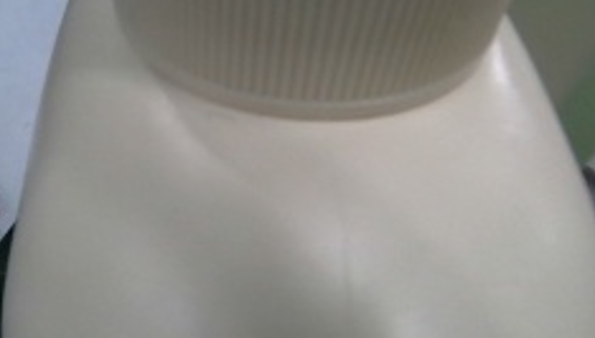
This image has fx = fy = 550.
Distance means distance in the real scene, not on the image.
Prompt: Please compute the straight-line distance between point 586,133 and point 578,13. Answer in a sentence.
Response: Taking depth into account, point 586,133 and point 578,13 are 5.7 centimeters apart.

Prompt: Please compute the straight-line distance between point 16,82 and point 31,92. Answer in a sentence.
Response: Taking depth into account, point 16,82 and point 31,92 are 1.6 centimeters apart.

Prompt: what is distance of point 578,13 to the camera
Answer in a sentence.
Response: The range from the camera to point 578,13 is 15.7 centimeters.

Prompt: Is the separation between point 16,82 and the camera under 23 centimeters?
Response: no

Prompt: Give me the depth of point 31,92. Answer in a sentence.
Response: From the viewpoint of this photo, point 31,92 is 34.0 centimeters away.

